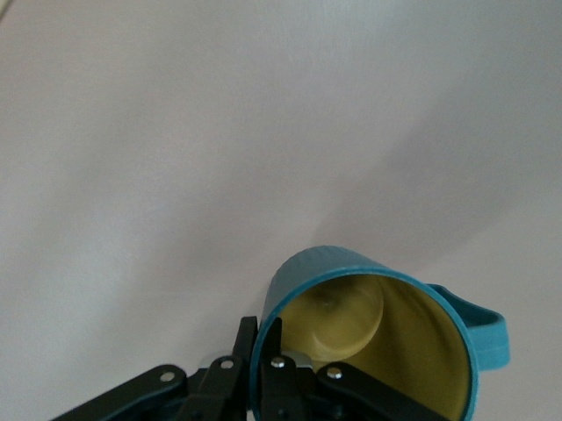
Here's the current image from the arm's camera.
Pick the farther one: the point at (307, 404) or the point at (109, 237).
the point at (109, 237)
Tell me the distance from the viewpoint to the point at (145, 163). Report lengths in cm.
27.0 centimeters
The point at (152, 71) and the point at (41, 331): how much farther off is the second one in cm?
5.5 centimeters
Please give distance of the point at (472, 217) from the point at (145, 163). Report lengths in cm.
26.2 centimeters
